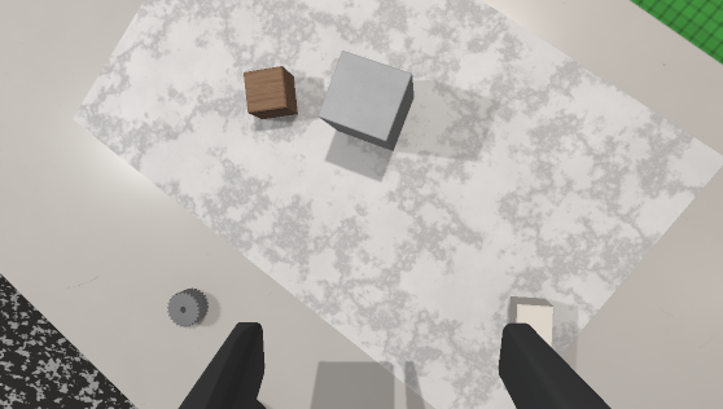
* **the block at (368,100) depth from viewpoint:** 307 mm
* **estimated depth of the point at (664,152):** 353 mm
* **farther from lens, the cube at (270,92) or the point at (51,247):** the point at (51,247)
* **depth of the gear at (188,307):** 397 mm
